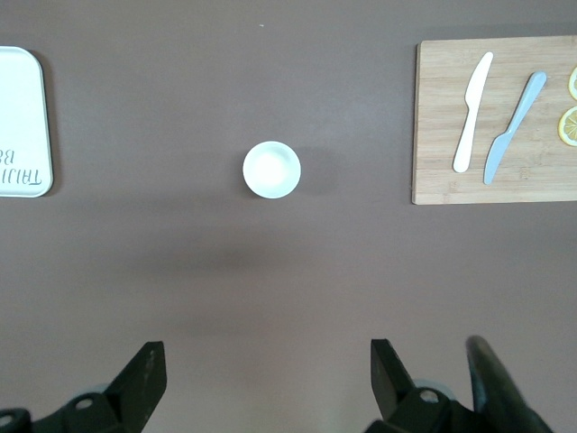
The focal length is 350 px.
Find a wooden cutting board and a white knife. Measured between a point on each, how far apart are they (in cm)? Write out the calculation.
Wooden cutting board: pixel (537, 169), depth: about 52.9 cm
White knife: pixel (473, 94), depth: about 50.6 cm
Difference across the image: about 15.3 cm
Depth difference = 52.9 - 50.6 = 2.3 cm
Distance = sqrt(difference across the image^2 + depth difference^2) = sqrt(15.3^2 + 2.3^2) = 15.5 cm
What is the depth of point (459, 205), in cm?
55.2
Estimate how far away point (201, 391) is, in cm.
61.7
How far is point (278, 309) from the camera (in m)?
0.59
